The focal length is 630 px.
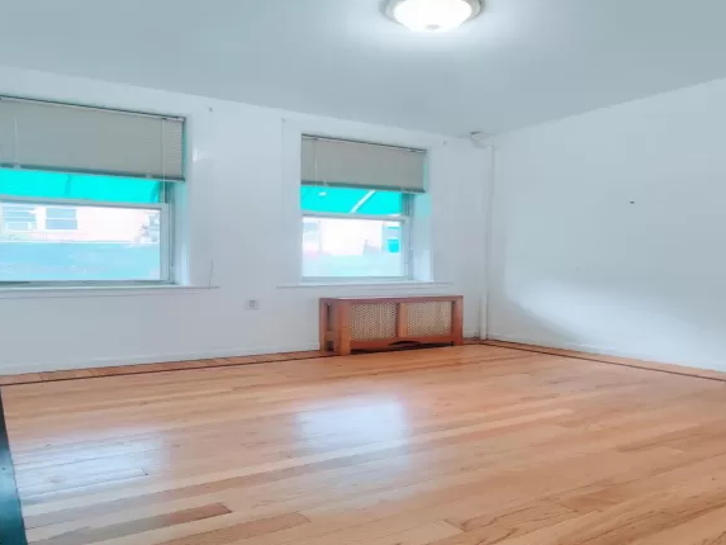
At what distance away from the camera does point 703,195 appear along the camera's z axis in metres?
4.62

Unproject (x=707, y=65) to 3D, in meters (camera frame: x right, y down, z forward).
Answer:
(2.35, -1.41, 4.18)

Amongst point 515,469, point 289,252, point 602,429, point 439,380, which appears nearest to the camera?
point 515,469

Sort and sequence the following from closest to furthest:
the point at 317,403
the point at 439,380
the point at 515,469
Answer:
the point at 515,469
the point at 317,403
the point at 439,380

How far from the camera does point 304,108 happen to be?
5.40 meters

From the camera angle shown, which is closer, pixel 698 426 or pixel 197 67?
pixel 698 426

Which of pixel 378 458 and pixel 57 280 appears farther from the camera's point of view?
pixel 57 280

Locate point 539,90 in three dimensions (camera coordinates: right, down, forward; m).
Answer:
(1.38, -1.42, 4.85)

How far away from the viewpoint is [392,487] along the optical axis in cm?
221

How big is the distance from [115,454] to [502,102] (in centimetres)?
399

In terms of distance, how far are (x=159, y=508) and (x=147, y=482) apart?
0.29m

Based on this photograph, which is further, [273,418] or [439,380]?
[439,380]

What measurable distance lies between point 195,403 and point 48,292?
1.74m

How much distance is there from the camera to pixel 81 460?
254 centimetres

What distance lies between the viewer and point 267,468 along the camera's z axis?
2.42 meters

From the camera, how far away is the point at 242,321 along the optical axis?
5.31 m

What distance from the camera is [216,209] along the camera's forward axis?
5157 mm

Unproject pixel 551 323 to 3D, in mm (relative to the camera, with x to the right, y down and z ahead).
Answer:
(1793, 488, 5882)

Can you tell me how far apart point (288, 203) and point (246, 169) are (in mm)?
465

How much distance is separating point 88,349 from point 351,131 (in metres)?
2.91

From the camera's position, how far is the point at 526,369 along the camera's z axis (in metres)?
4.68

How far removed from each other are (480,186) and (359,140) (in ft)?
4.87

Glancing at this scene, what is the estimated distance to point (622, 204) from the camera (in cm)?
522
